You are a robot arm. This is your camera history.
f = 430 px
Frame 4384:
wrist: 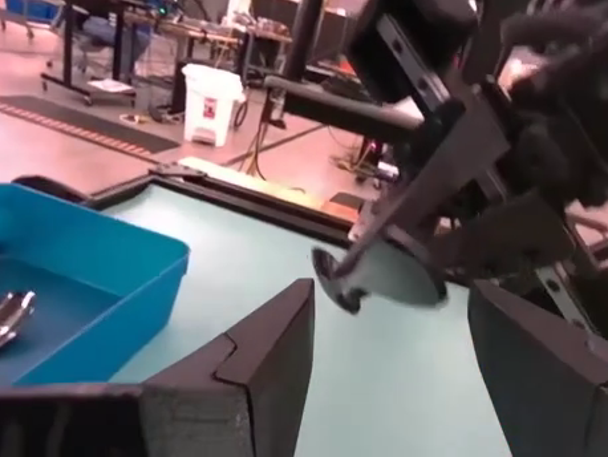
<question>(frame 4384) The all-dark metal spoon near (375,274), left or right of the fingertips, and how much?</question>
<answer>left: 3 mm</answer>
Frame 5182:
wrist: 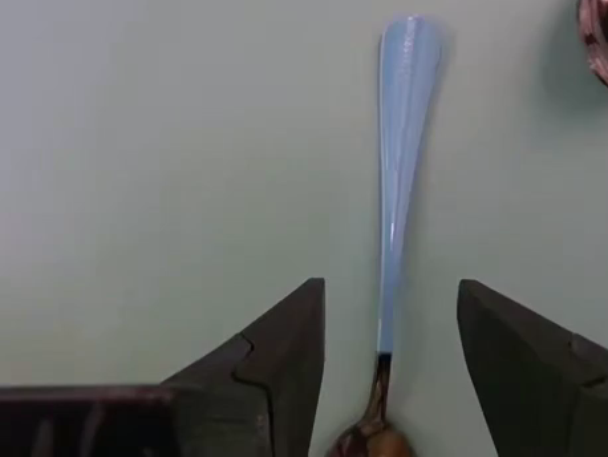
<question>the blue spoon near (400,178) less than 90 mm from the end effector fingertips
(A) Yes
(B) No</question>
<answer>(A) Yes</answer>
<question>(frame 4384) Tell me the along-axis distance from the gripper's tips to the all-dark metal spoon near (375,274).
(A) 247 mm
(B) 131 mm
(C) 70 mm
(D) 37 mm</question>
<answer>(D) 37 mm</answer>
